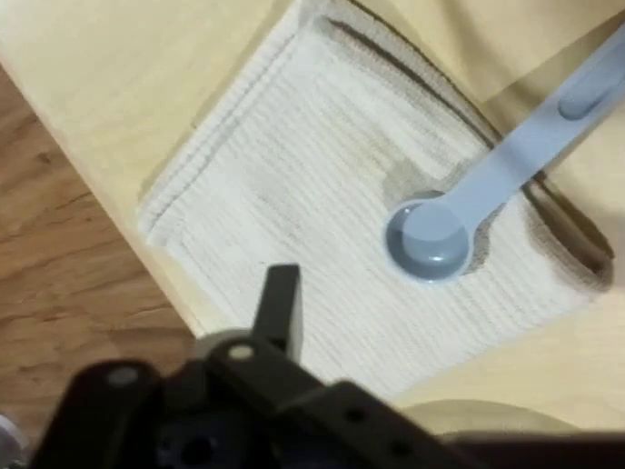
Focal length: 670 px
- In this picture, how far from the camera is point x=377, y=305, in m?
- 0.361 m
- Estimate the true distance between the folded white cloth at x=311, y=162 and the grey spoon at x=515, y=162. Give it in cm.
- 10.3 cm
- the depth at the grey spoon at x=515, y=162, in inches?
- 10.6 in
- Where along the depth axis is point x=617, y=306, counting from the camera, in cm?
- 30.6 cm
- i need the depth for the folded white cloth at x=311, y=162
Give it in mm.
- 328 mm
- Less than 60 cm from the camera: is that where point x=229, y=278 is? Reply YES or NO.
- YES
